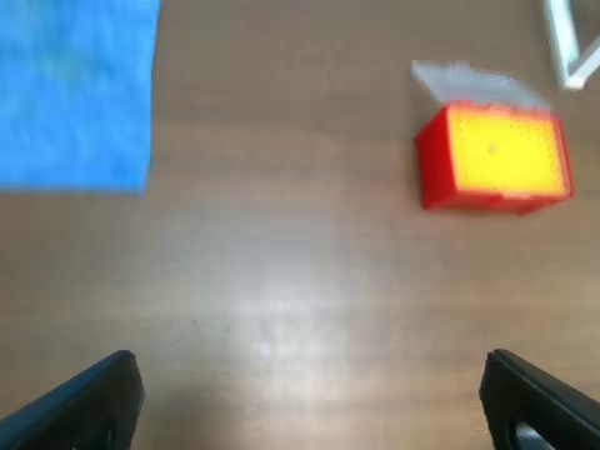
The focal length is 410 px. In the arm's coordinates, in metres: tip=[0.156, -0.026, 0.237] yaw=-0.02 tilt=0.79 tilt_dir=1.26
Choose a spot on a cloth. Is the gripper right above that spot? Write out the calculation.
Cloth: pixel (36, 125)
Going straight down, the gripper lands at: (232, 351)
Offset right in the picture ≈ -0.173 m
Offset up in the picture ≈ 0.172 m
Picture right, in the arm's axes = (cos(yaw), sin(yaw)) = (cos(-0.02), sin(-0.02)) = (1.000, -0.020)
Picture up, in the arm's axes = (-sin(yaw), cos(yaw)) = (0.020, 1.000)
Move = offset right * picture right + offset up * picture up = -0.173 * (1.000, -0.020) + 0.172 * (0.020, 1.000) = (-0.170, 0.175) m
Target = tip + move = (0.156, -0.026) + (-0.170, 0.175) = (-0.014, 0.149) m
Length of the move = sqrt((-0.170)^2 + 0.175^2) = 0.244 m
Lined up (within 0.02 m)? 0.244 >= 0.02, so no
